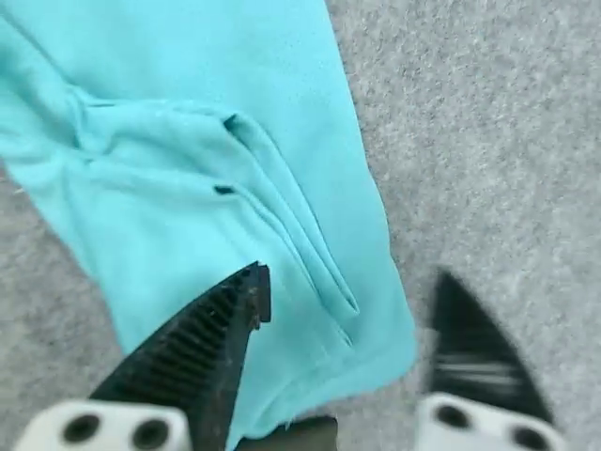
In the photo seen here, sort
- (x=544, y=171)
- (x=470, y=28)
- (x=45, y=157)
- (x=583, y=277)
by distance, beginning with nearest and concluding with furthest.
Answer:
(x=45, y=157)
(x=470, y=28)
(x=544, y=171)
(x=583, y=277)

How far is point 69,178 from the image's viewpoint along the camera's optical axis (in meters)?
0.144

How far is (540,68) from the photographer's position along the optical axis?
18.4 cm

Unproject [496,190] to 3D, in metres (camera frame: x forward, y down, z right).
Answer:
(0.204, -0.014, 0.095)

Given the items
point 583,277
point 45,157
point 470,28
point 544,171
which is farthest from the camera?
point 583,277

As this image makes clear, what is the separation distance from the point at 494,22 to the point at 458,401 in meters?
0.155

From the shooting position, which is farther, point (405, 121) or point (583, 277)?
point (583, 277)

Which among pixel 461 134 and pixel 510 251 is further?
pixel 510 251

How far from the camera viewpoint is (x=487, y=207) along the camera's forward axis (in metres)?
0.206

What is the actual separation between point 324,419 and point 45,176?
17.5cm

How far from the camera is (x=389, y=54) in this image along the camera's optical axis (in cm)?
16.4

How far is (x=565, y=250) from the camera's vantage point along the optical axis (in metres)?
0.231

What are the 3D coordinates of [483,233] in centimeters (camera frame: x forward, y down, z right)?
(21.2, 0.7, 9.3)

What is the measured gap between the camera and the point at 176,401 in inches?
3.17

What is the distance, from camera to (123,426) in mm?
72

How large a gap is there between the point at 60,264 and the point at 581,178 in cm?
24.0

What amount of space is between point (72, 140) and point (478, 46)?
6.19 inches

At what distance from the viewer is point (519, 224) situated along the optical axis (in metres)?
0.216

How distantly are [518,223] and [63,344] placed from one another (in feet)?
0.707

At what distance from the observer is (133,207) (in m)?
0.151

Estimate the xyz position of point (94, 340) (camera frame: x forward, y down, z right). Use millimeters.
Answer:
(176, 50, -83)

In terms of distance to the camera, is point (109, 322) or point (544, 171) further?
point (544, 171)

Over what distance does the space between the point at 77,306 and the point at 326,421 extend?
136 mm
